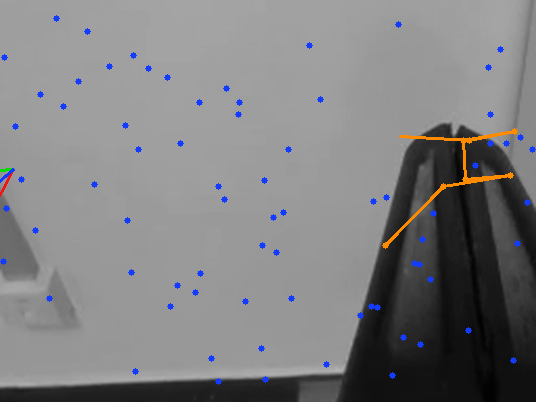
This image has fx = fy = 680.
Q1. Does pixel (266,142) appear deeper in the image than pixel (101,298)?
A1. Nope

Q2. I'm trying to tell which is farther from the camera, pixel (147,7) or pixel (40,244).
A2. Pixel (40,244)

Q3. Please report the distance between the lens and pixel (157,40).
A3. 61.0 centimeters

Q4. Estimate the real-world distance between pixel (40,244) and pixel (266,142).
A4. 28.8 centimeters

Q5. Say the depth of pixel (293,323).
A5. 87.9 centimeters

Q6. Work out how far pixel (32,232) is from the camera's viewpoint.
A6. 78.9 centimeters

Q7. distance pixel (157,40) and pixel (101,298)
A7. 37.1 centimeters

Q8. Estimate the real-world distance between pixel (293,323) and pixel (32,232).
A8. 31.5 centimeters

